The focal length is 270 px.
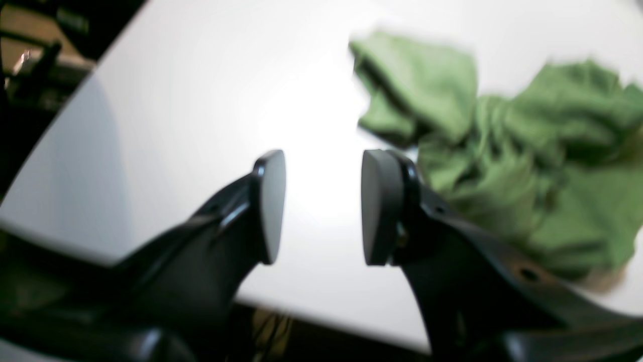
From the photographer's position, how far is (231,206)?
8.5 centimetres

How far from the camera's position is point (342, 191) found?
280 mm

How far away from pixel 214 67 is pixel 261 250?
0.341m

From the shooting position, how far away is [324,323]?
0.736 feet

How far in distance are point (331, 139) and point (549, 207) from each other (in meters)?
0.233

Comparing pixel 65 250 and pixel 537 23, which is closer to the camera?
pixel 65 250

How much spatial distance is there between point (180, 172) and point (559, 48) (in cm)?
52.1

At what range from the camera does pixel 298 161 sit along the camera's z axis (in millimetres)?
297

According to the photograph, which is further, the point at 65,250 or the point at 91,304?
the point at 65,250

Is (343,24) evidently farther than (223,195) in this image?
Yes

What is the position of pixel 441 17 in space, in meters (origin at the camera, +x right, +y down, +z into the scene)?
(0.171, -0.249, 0.406)

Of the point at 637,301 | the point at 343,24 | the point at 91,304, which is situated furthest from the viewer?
the point at 343,24

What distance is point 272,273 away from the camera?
0.243 m

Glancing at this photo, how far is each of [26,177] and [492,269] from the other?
426 mm

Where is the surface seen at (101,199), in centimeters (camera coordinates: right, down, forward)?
(-23.1, 1.6, 27.6)

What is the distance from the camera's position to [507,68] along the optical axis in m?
0.359

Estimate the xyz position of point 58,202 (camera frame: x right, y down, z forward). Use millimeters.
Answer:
(-274, 19, 274)

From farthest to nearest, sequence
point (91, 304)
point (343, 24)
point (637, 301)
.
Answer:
point (343, 24) > point (637, 301) > point (91, 304)

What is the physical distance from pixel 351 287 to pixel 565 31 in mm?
477

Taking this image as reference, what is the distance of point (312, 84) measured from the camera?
34.8cm

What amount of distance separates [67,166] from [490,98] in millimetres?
486

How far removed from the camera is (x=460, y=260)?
69mm

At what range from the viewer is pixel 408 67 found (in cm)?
33.2
